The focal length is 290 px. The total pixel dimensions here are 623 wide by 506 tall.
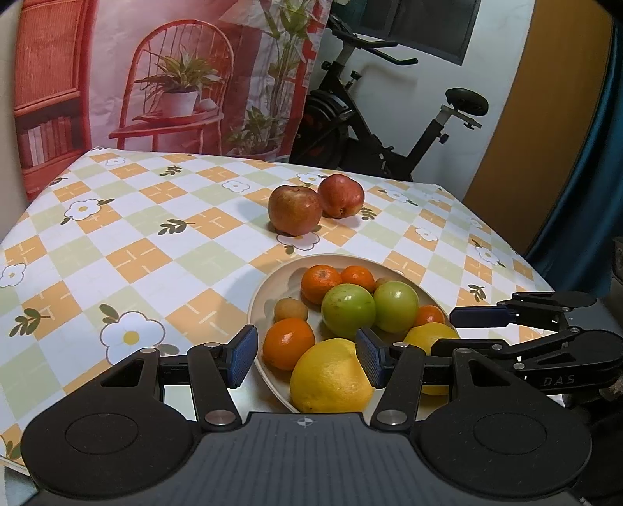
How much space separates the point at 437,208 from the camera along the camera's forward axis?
58.6 centimetres

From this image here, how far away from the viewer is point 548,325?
0.572 ft

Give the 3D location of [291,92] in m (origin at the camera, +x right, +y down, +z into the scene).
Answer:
(-0.069, -0.791, 1.187)

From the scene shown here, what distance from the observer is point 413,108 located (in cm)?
135.5

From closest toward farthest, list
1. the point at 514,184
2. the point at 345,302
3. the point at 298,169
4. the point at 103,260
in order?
1. the point at 345,302
2. the point at 103,260
3. the point at 298,169
4. the point at 514,184

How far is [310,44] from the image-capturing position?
1073mm

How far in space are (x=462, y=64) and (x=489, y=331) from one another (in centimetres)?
149.7

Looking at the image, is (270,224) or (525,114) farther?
(525,114)

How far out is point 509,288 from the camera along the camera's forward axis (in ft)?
1.299

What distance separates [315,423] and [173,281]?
24.2cm

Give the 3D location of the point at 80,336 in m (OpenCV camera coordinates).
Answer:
(-0.188, 0.061, 0.184)

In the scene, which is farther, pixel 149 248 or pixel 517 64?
pixel 517 64

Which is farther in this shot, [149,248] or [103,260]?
[149,248]

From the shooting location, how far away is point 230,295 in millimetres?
266

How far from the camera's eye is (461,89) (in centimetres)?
90.1

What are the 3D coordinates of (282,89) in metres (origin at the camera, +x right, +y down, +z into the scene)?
(-0.108, -0.770, 1.129)

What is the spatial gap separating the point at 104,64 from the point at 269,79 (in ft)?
2.334

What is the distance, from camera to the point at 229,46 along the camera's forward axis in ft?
2.539

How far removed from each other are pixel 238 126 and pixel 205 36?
0.423 m

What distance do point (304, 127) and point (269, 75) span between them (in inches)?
17.26

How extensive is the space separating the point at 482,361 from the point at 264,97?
4.138 ft

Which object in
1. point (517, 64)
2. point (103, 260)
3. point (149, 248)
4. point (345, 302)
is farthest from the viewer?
point (517, 64)

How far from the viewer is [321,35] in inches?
42.46
